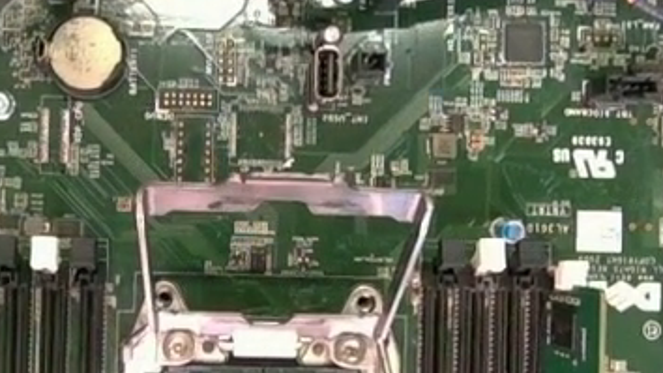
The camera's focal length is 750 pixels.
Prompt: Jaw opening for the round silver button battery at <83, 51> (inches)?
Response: 0.9 in

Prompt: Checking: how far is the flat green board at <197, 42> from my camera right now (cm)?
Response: 20.8 cm

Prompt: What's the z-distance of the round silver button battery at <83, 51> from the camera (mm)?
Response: 202 mm

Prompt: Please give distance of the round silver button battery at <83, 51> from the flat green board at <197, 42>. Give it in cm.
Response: 3.2 cm

